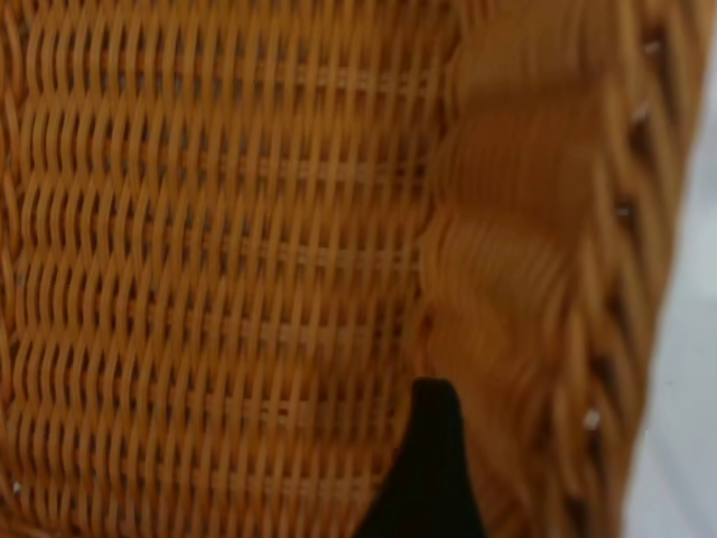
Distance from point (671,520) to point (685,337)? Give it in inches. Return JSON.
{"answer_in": 2.3}

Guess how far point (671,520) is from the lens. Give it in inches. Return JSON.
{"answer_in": 8.5}

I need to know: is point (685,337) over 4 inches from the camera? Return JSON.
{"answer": true}

